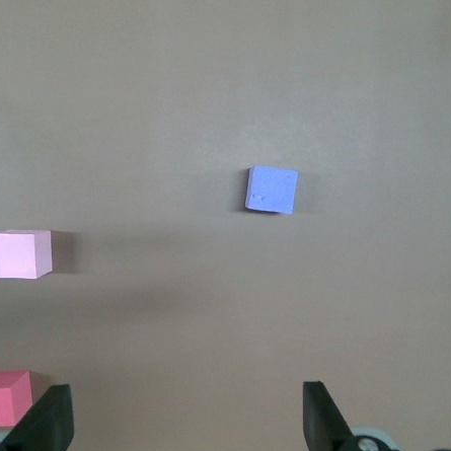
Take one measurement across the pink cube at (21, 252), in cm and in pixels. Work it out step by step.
Physical size ≈ 6.6 cm
Edge pixels: (21, 230), (21, 278)
Size in pixels = 278 - 230 = 48 px
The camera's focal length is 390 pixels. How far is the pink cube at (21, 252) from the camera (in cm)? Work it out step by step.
Depth = focal length × physical size / size in pixels = 390 × 6.6 / 48 = 53.6 cm
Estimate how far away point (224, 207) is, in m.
0.593
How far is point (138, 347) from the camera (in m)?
0.620
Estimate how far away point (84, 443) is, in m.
0.641
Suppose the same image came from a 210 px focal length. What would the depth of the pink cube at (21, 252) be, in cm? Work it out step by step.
Depth = focal length × physical size / size in pixels = 210 × 6.6 / 48 = 28.9 cm
